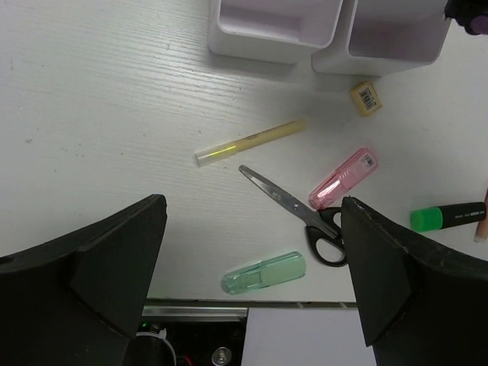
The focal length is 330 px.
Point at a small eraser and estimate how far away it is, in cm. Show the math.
Pixel: (365, 95)
Edge pixels: (358, 84), (372, 112)
Span in pixels = √((372 − 358)² + (112 − 84)²) = 31 px
True span ≈ 3.3 cm
Depth = focal length × true span / span in pixels = 330 × 3.3 / 31 = 35.1 cm
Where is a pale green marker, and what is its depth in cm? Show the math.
Pixel: (285, 268)
Edge pixels: (222, 287), (305, 262)
Span in pixels = √((305 − 222)² + (287 − 262)²) = 87 px
True span ≈ 8.9 cm
Depth = focal length × true span / span in pixels = 330 × 8.9 / 87 = 33.8 cm
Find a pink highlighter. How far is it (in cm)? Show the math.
Pixel: (360, 165)
Edge pixels: (313, 207), (373, 153)
Span in pixels = √((373 − 313)² + (207 − 153)²) = 81 px
True span ≈ 8.7 cm
Depth = focal length × true span / span in pixels = 330 × 8.7 / 81 = 35.4 cm
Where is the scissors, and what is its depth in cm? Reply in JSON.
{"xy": [322, 226], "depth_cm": 35.5}
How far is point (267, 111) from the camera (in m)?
0.33
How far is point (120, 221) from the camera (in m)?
0.11
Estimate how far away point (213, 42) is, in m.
0.28
